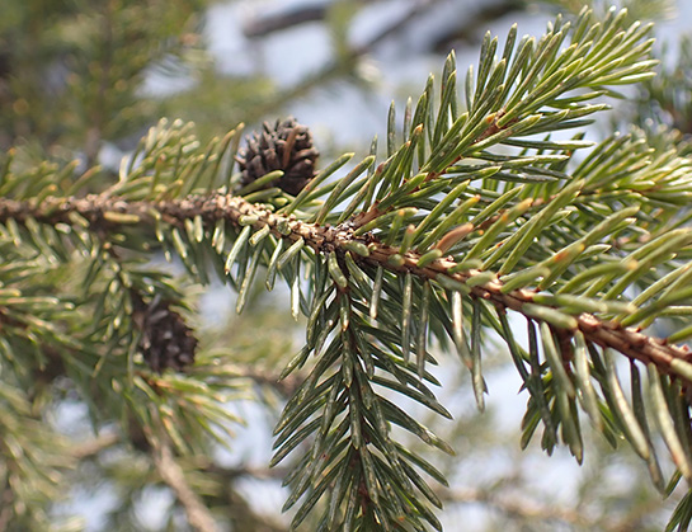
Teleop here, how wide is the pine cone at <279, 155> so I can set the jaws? approx. 18 millimetres
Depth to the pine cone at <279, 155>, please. approx. 200 millimetres
